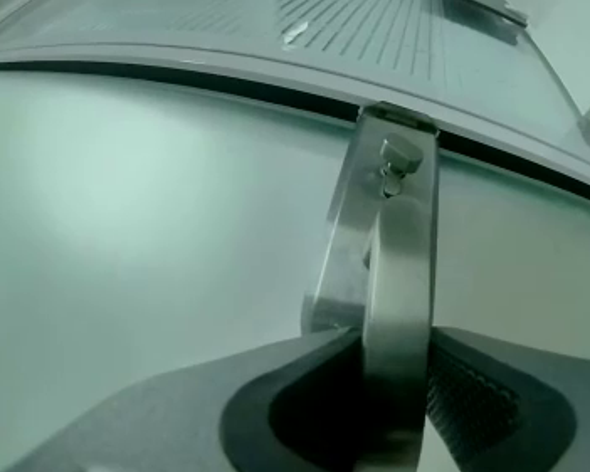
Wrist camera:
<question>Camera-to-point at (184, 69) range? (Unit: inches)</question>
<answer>8.9 inches</answer>
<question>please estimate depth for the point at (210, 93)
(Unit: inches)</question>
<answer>9.2 inches</answer>
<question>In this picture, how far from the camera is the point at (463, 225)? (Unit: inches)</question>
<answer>6.5 inches</answer>
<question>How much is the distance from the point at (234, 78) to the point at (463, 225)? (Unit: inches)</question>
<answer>9.4 inches</answer>
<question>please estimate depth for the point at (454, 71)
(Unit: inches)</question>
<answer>9.7 inches</answer>
